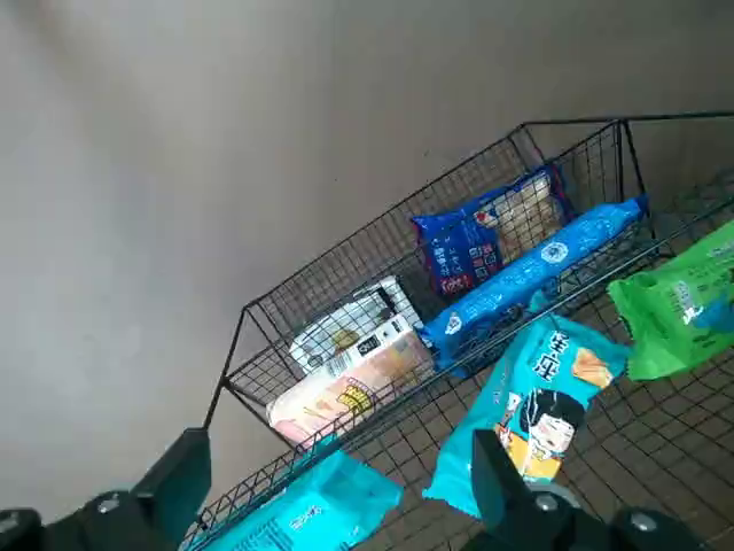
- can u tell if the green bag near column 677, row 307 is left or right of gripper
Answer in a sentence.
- Compared with the jaws, the green bag is off to the right.
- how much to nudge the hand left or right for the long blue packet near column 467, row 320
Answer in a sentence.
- Centering the tool tip on the long blue packet near column 467, row 320 calls for a sideways translation of 93 mm to the right.
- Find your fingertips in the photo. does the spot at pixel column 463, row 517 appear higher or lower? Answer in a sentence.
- In the photo, the spot at pixel column 463, row 517 appears lower than the fingertips.
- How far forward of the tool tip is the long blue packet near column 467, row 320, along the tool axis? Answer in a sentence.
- Measured along the approach axis, the fingertips are short of the long blue packet near column 467, row 320 by 228 mm.
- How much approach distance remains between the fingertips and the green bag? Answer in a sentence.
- Depth-wise, along the approach, the green bag lies in front of the fingers by 51 mm.
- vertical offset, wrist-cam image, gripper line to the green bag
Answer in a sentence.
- The vertical component of the green bag's offset from the gripper axis, in the wrist image, is 35 mm up.
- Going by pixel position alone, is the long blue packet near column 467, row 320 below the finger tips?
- No.
